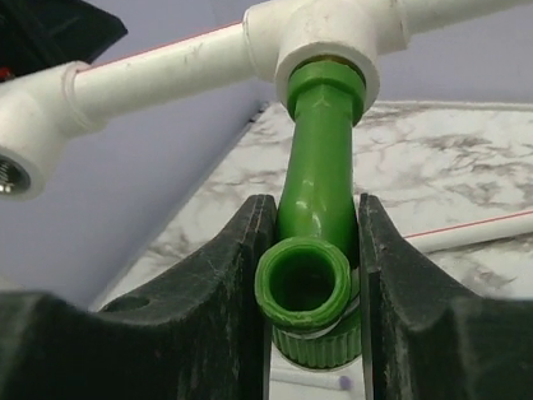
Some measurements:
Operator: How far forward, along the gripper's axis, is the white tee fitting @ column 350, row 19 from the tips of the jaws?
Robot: About 6.9 cm.
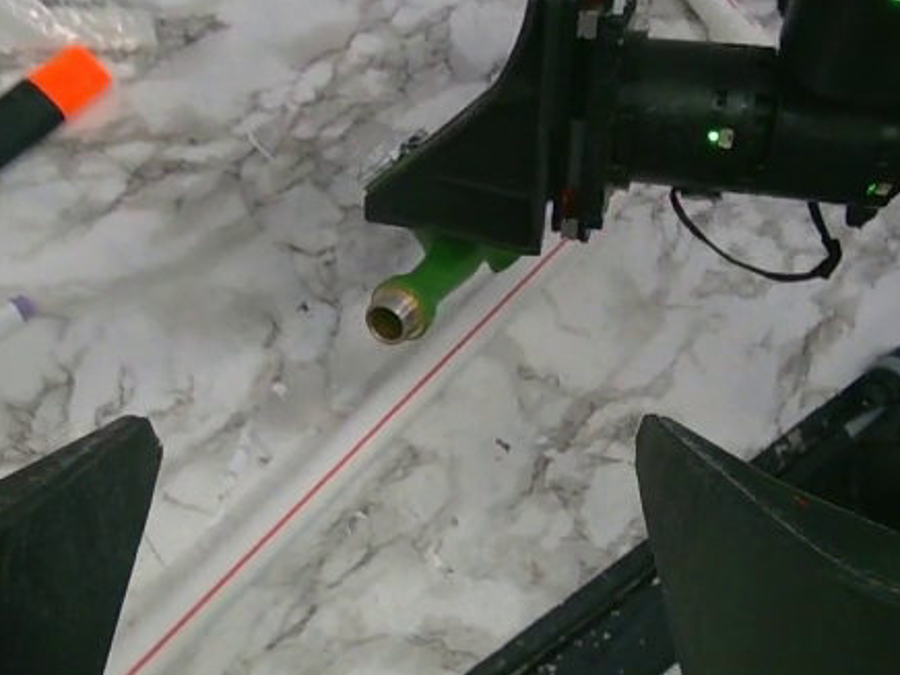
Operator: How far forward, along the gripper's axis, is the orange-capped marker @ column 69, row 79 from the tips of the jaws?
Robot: About 26.9 cm.
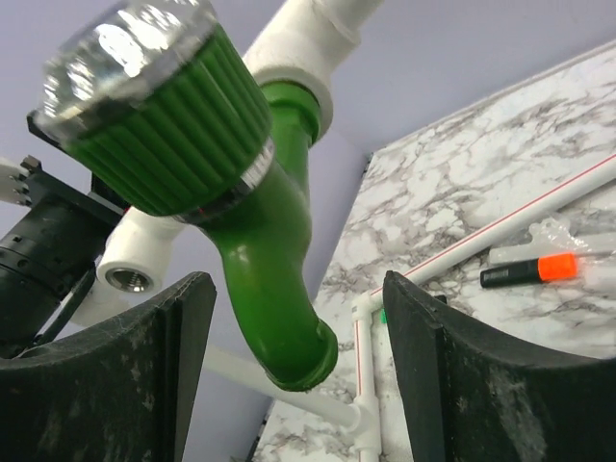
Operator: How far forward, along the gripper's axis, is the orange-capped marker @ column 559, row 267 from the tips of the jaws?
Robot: About 14.9 cm.
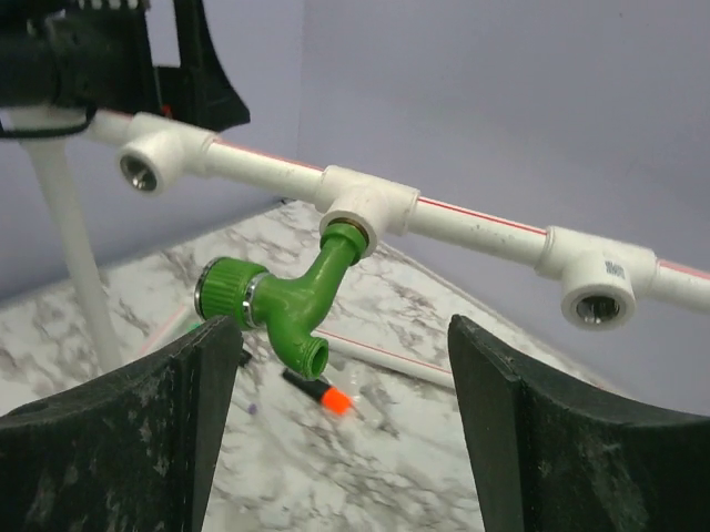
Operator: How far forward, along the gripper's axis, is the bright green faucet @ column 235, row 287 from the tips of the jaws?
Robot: About 5.1 cm.
